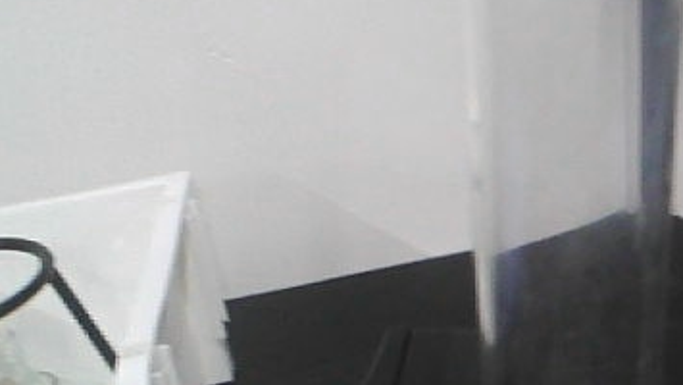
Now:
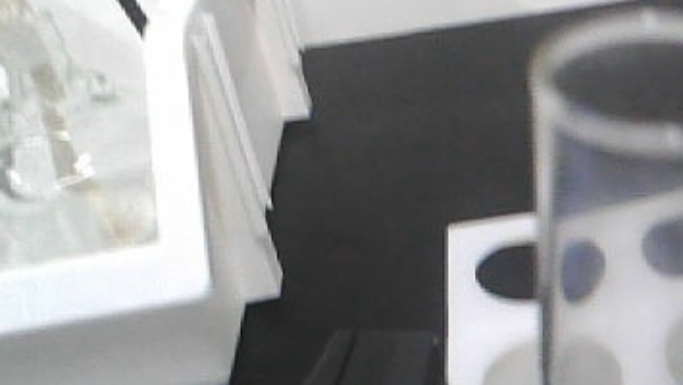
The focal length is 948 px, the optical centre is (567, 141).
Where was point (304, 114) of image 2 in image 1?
[228, 378]
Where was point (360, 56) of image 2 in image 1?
[274, 311]
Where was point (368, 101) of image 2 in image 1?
[284, 360]
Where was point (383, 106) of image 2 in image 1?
[299, 366]
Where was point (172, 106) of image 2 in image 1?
out of view
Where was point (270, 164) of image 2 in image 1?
out of view
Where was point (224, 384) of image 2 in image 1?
out of view
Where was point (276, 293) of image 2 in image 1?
out of view
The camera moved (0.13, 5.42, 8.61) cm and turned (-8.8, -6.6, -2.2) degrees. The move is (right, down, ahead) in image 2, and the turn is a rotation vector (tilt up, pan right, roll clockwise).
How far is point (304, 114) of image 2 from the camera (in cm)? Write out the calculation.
Match in image 1: (228, 378)
Lens distortion: small
With the camera's turn undone = (228, 378) rotated by (8.8, 6.6, 2.2) degrees = (348, 212)
Disparity in y = 212 - 114 = 98 px
Pixels from centre = 212 - 141 = 71 px
Depth = (focal length × move down - pixels from centre × move ahead) / disparity = (948 × 5.42 - 71 × 8.61) / 98 = (5138.16 - 611.31) / 98 = 4526.85 / 98 = 46.2 cm
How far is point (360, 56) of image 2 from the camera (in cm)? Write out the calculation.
Match in image 1: (274, 311)
Lens distortion: small
With the camera's turn undone = (274, 311) rotated by (8.8, 6.6, 2.2) degrees = (390, 152)
Disparity in y = 152 - 56 = 96 px
Pixels from centre = 152 - 141 = 11 px
Depth = (focal length × move down - pixels from centre × move ahead) / disparity = (948 × 5.42 - 11 × 8.61) / 96 = (5138.16 - 94.71) / 96 = 5043.45 / 96 = 52.5 cm
